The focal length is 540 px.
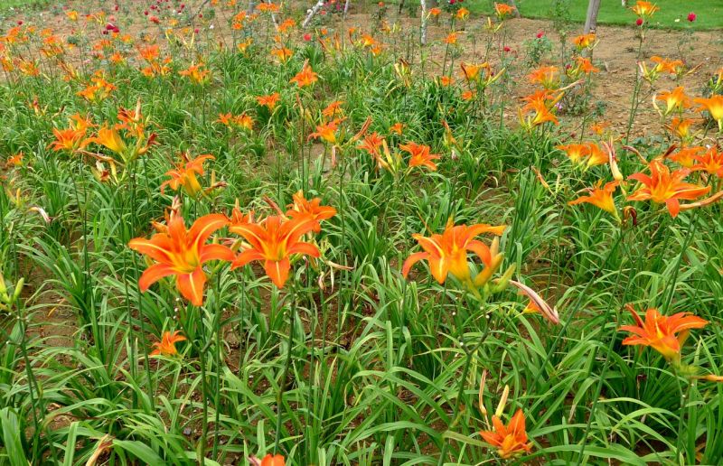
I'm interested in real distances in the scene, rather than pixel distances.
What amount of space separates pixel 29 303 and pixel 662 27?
31.2 ft

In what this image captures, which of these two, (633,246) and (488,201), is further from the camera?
(488,201)

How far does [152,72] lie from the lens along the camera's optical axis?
15.5ft

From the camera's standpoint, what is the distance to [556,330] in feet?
8.23

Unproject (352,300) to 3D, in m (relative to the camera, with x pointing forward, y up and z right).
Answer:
(2.81, -0.35, -0.05)

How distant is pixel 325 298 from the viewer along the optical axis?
3092 mm

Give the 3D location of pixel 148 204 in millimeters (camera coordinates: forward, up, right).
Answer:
(3754, 200, -1492)

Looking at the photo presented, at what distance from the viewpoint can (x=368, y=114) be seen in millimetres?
4910

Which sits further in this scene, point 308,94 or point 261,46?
point 261,46

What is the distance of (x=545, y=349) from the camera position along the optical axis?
7.88ft

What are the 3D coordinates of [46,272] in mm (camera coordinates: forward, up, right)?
(3311, -243, -1947)

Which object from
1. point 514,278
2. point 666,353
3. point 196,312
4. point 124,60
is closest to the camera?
point 666,353

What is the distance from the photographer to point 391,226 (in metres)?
3.74

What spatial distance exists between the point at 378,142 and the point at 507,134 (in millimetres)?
2375

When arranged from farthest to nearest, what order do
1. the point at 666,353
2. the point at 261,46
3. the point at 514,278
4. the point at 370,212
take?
the point at 261,46, the point at 370,212, the point at 514,278, the point at 666,353

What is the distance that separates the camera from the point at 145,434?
181cm

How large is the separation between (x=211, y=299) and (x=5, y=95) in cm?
495

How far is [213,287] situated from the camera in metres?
1.38

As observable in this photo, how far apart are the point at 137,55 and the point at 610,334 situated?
7838 mm

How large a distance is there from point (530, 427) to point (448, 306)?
0.83 m

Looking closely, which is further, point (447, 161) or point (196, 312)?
point (447, 161)

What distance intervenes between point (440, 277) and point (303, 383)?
1.08 m

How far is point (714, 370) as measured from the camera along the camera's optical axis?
197cm
